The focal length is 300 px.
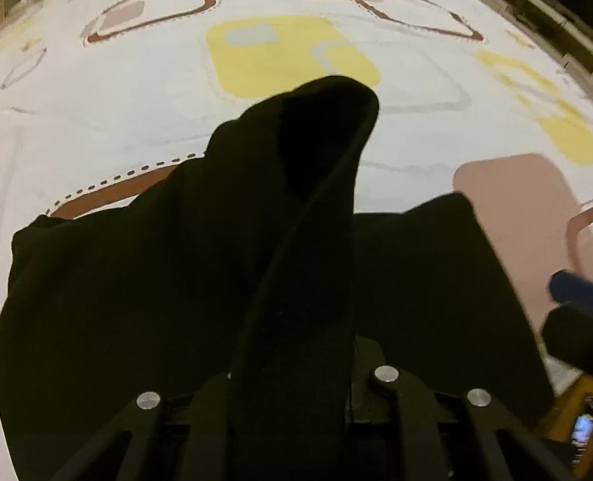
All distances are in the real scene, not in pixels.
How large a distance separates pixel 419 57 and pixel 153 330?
0.400 m

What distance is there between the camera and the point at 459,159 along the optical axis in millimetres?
235

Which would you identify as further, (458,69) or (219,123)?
(458,69)

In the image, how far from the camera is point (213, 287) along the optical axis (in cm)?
13.5

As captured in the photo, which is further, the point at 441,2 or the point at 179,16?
the point at 441,2

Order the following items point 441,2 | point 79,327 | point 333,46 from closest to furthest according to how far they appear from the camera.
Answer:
1. point 79,327
2. point 333,46
3. point 441,2

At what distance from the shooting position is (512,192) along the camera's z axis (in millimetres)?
226

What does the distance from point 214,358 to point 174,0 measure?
0.576m

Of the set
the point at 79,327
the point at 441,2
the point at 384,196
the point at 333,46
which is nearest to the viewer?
the point at 79,327

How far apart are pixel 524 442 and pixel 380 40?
0.422m

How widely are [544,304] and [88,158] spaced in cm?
40.5

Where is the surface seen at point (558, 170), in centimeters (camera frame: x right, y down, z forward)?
(30.7, -8.5, 24.9)

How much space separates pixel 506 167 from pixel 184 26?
17.33 inches

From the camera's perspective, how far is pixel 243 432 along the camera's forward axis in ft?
0.201

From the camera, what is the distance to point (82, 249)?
0.473ft

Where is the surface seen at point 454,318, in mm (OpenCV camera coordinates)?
(90, 45, 153)

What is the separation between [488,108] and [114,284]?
1.287 ft

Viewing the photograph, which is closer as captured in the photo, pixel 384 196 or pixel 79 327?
pixel 79 327

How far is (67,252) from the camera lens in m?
0.142

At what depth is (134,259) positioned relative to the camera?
140 mm

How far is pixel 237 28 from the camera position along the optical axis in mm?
318

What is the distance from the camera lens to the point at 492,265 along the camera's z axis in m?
0.169

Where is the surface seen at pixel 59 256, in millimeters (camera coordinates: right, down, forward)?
(-143, 9, 141)
